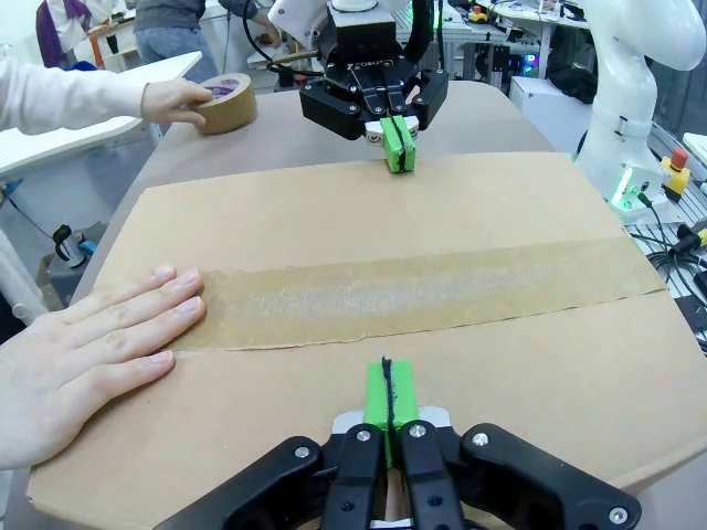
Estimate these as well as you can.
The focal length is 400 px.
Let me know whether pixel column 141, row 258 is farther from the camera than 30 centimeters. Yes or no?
no
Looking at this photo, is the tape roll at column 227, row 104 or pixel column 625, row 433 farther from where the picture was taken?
tape roll at column 227, row 104
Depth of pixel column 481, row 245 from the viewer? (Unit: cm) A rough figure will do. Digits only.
22
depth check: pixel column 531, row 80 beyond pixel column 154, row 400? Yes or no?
yes
